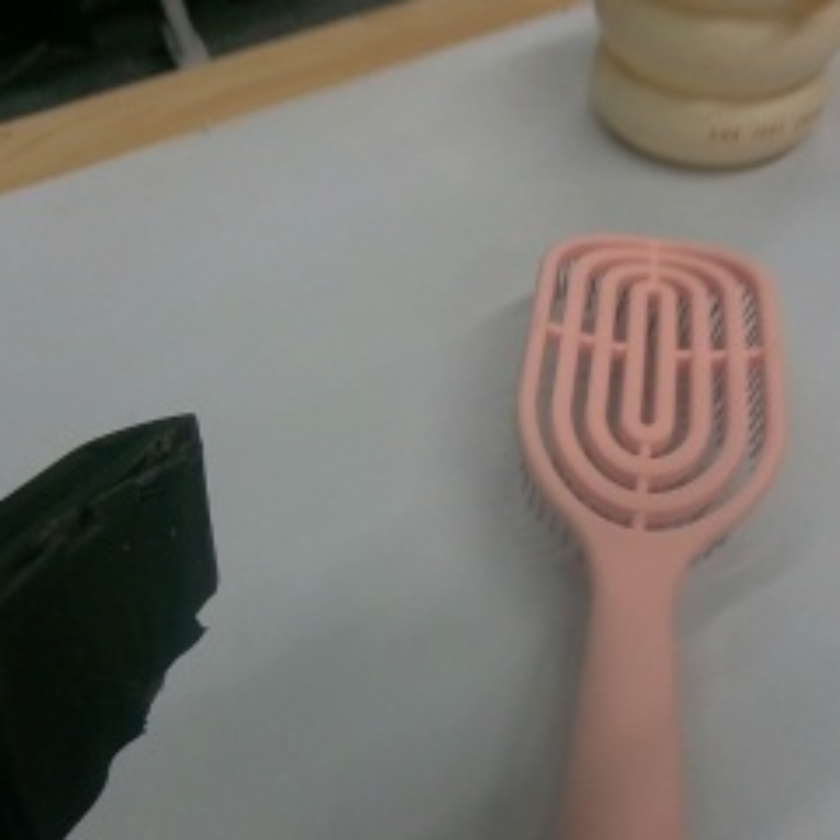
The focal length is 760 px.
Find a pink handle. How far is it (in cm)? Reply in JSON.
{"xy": [624, 761], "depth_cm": 15.9}
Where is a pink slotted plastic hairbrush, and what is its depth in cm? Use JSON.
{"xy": [652, 379], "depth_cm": 21.3}
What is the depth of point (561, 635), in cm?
20.3
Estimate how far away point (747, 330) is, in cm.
22.3
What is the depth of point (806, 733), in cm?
18.7
